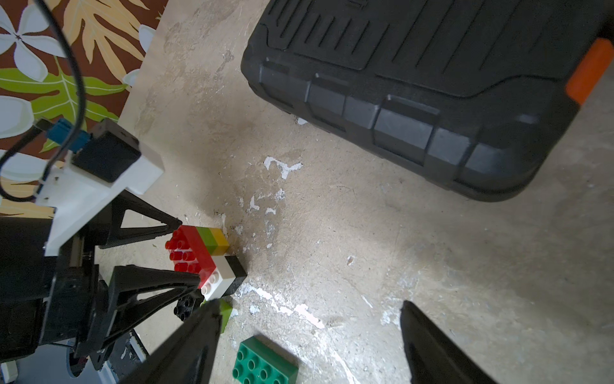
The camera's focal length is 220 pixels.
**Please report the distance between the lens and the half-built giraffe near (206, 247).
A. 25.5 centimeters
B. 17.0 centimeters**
A.

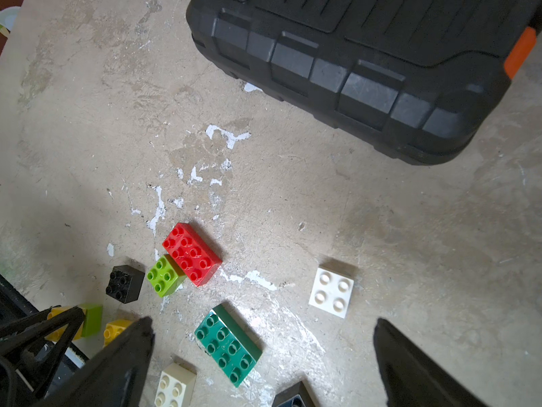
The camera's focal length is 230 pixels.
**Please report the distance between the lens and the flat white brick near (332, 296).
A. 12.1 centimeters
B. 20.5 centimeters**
B.

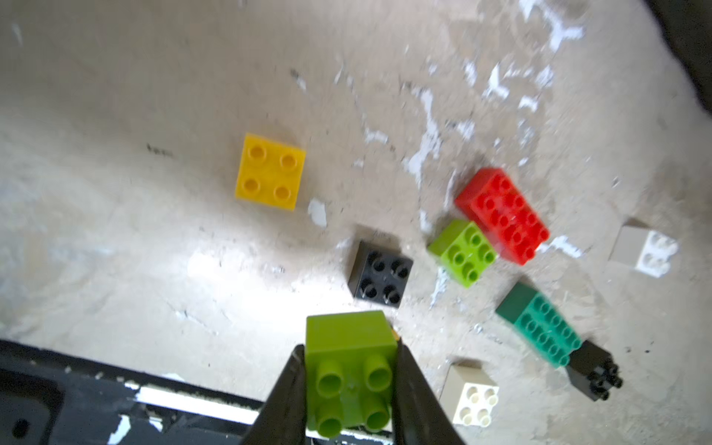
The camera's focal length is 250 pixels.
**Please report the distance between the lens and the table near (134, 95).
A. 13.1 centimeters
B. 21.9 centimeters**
A.

